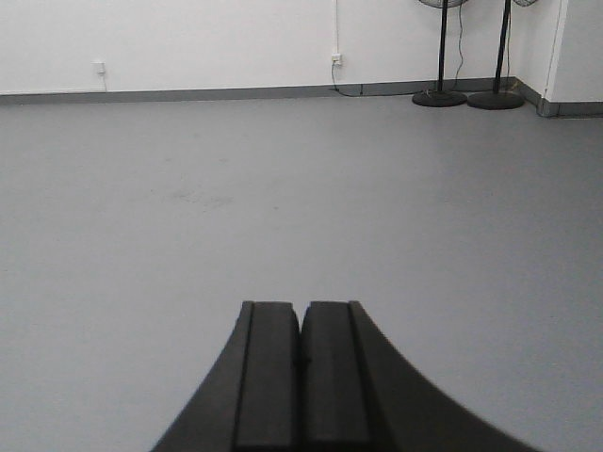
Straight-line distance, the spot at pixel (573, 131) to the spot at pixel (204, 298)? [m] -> 2.33 m.
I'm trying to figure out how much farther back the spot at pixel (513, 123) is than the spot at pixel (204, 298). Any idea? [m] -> 1.32 m.
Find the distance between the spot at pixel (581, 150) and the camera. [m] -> 2.44 m.
